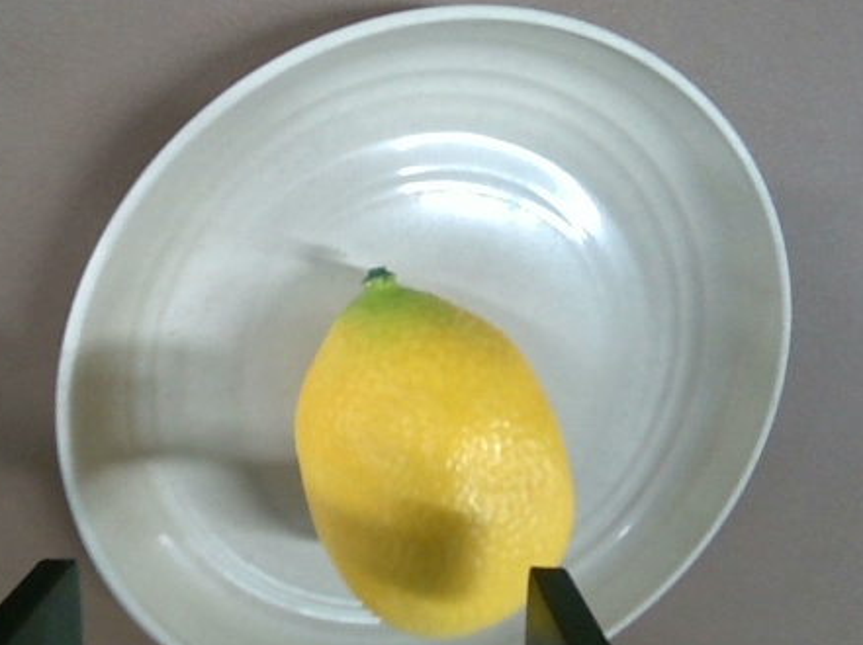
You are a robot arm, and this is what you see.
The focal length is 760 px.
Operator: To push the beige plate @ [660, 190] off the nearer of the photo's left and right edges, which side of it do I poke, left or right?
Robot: left
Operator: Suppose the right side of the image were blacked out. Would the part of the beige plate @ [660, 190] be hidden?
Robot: yes
